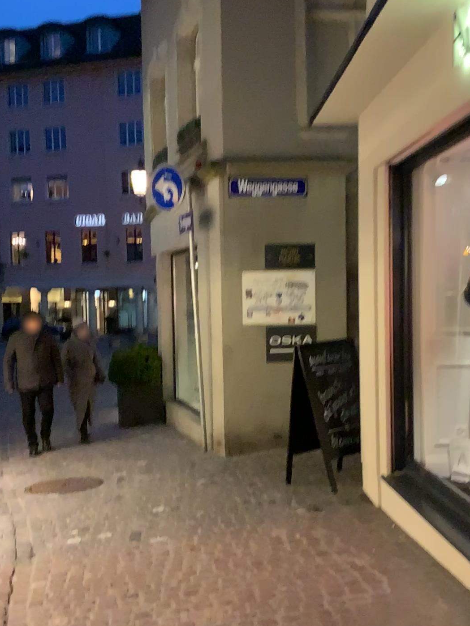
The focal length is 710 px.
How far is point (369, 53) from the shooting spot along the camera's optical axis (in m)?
4.17

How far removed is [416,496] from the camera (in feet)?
14.9

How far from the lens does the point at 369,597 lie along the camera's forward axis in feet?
11.5

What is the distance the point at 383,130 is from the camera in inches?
188

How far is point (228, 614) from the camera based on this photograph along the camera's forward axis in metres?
3.40

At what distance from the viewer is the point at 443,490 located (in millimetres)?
4367

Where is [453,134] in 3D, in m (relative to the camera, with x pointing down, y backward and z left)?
(-0.97, -3.91, -1.19)

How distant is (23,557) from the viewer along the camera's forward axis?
4.48m

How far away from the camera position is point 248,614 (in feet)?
11.1

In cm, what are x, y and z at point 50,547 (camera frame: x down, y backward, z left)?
(155, -466, 122)

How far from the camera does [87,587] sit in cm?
389
